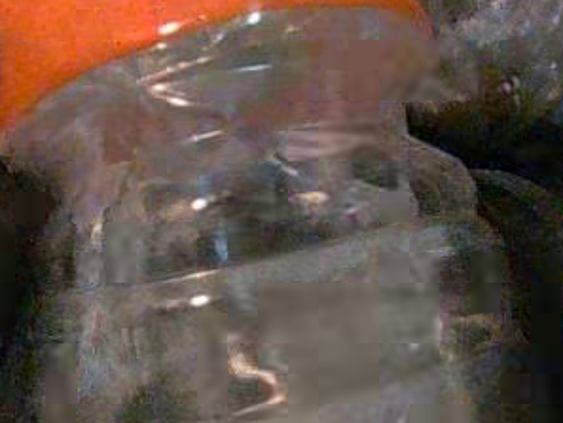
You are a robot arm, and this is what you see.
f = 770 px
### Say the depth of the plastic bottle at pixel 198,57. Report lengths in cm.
7.2

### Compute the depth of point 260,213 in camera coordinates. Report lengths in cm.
7.6

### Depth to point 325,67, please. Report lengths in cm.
7.8

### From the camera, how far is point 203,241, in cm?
7.5

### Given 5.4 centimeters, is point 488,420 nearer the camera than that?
no

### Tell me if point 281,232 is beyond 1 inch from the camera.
yes

